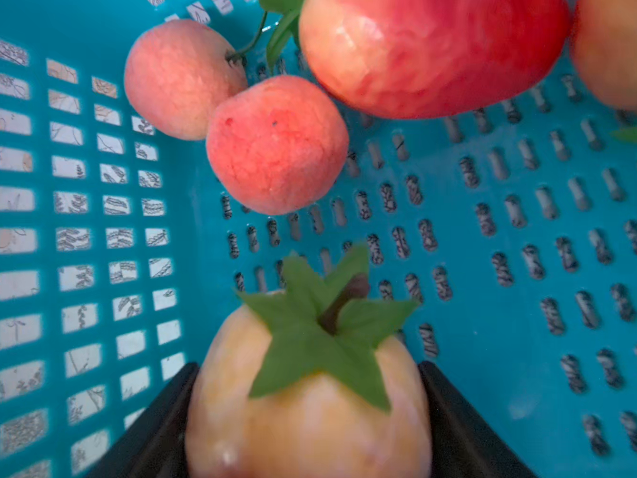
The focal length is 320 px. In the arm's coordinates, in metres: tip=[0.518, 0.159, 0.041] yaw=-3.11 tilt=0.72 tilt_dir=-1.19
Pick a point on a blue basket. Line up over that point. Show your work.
Blue basket: pixel (49, 275)
Where the gripper would land: (305, 382)
Offset right in the picture ≈ -0.060 m
Offset up in the picture ≈ 0.030 m
Picture right, in the arm's axes = (cos(yaw), sin(yaw)) = (cos(-3.11), sin(-3.11)) = (-1.000, -0.032)
Picture up, in the arm's axes = (-sin(yaw), cos(yaw)) = (0.032, -1.000)
Move = offset right * picture right + offset up * picture up = -0.060 * (-1.000, -0.032) + 0.030 * (0.032, -1.000) = (0.061, -0.028) m
Goal = tip + move = (0.518, 0.159) + (0.061, -0.028) = (0.579, 0.131) m
Distance to move = sqrt(0.061^2 + (-0.028)^2) = 0.067 m
Lined up to begin with (within 0.02 m)? 0.067 >= 0.02, so no
